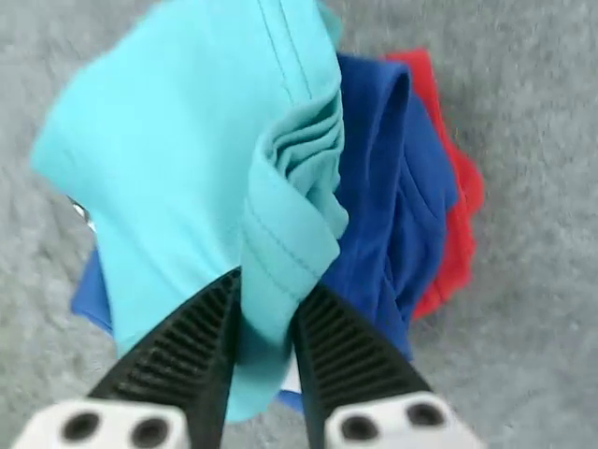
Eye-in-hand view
Q: The spot at pixel (x=509, y=369) — depth?
A: about 26.2 cm
Q: depth of the spot at pixel (x=337, y=376)
A: about 8.9 cm
Q: depth from camera for the spot at pixel (x=174, y=426)
A: about 7.4 cm
Q: If you measured from the camera, how much farther would the spot at pixel (x=580, y=79) be than the spot at pixel (x=391, y=376)?
A: about 15.5 cm
Q: Along the viewing direction, how far away is the spot at pixel (x=180, y=418)?
A: about 7.5 cm
Q: How far away does the spot at pixel (x=330, y=369) sit from the point where this was shot?
A: about 9.2 cm
